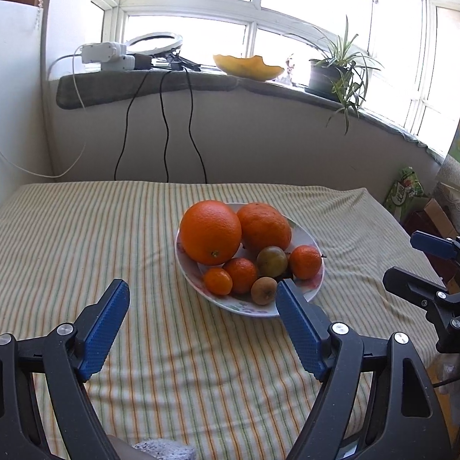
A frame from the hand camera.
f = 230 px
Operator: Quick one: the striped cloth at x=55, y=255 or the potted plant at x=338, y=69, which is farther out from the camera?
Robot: The potted plant.
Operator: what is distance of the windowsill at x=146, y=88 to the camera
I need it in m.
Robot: 0.44 meters.
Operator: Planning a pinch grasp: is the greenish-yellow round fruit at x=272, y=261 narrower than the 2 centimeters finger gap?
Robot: No.
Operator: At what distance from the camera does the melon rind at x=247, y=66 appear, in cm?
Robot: 44 centimeters.
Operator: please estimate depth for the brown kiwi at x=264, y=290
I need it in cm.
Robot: 21 centimeters.
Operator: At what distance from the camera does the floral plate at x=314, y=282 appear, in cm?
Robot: 23 centimeters.
